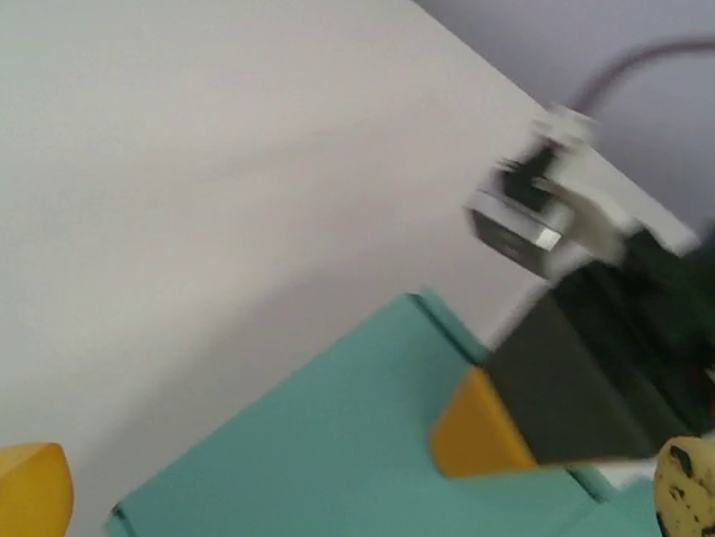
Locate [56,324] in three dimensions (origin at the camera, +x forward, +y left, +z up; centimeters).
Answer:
(29.8, 15.6, -2.9)

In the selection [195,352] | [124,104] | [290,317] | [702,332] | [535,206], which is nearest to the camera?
[702,332]

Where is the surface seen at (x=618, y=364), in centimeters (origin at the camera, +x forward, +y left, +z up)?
(18.0, -8.1, -3.0)

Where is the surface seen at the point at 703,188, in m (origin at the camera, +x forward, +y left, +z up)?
(0.644, -0.388, 0.089)

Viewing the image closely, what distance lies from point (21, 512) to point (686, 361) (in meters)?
0.181

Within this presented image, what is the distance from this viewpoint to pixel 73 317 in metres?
0.305

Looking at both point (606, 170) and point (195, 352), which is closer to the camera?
point (195, 352)

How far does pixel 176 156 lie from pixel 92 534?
0.254m

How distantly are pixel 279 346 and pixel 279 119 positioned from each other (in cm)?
22.2

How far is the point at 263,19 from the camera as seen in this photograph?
1.899 ft

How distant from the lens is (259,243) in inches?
15.14

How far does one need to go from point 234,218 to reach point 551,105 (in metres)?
0.511

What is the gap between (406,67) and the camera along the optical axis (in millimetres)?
618

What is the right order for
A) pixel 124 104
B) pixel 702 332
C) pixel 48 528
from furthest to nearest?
pixel 124 104, pixel 702 332, pixel 48 528

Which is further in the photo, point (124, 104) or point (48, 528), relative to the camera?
point (124, 104)

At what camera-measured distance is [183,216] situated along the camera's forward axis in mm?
376

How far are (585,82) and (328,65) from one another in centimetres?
33.4

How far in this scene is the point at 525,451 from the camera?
0.641 ft

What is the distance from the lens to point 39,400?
27.2 centimetres

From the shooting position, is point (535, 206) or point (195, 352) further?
point (195, 352)

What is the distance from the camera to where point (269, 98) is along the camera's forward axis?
49.5 cm

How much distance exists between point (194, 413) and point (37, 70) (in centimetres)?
29.1

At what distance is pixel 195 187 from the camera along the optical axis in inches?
15.59
